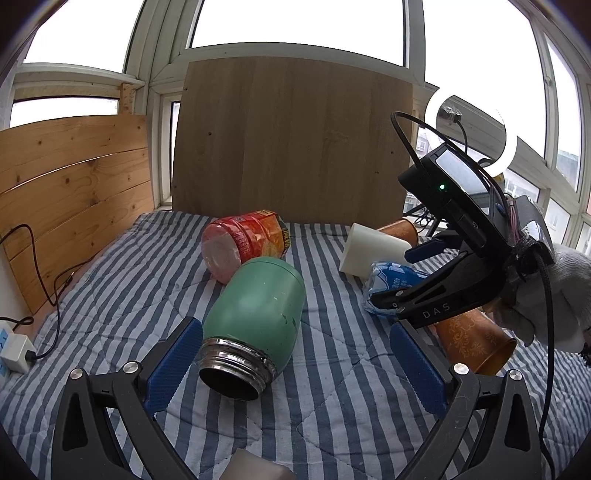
> how far away is the spot at [304, 117] from the camera in this shot
17 inches.
> Is the spot at [277, 415] or is the spot at [170, 228] the farther one from the camera?
The spot at [170, 228].
> Distance of the spot at [365, 423] from the lens?
5 inches.
> Estimate the camera's range to the spot at [312, 84].
16 inches.
> Camera distance of the spot at [315, 186]?
19 inches.
> In this photo, does the spot at [250, 74] lie less than 7 inches from the point the shot was taken from? Write 1 for yes and 0 for no.
0
